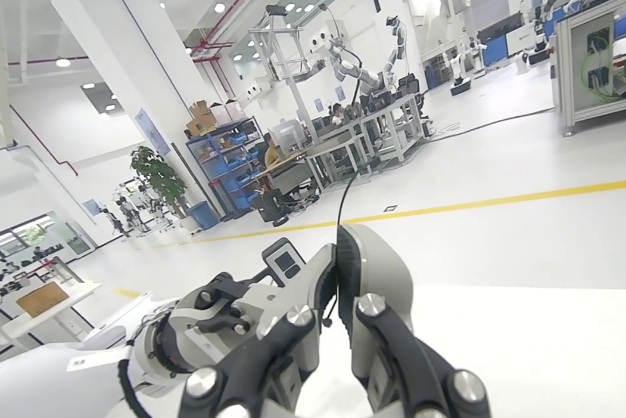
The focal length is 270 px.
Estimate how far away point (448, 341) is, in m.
0.409
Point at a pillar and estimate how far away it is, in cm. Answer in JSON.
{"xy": [109, 6], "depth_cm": 395.5}
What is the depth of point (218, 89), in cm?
636.3
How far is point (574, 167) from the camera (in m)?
1.952
